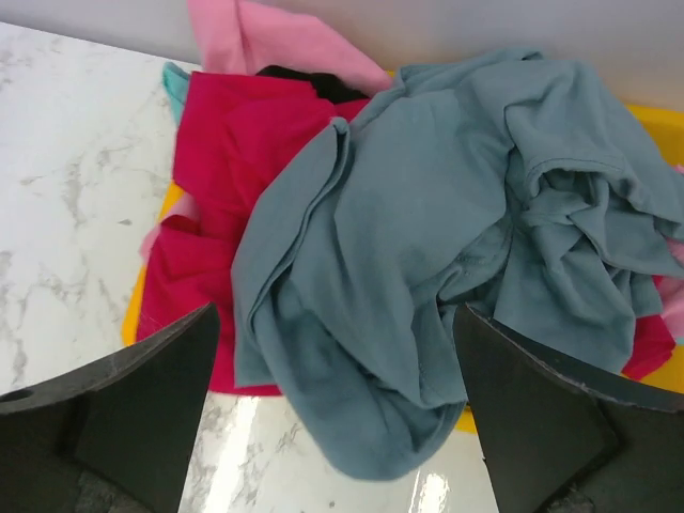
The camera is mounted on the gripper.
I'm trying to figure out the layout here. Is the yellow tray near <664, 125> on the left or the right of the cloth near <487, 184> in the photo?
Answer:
right
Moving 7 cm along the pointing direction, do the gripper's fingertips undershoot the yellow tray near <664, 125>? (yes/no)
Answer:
Yes
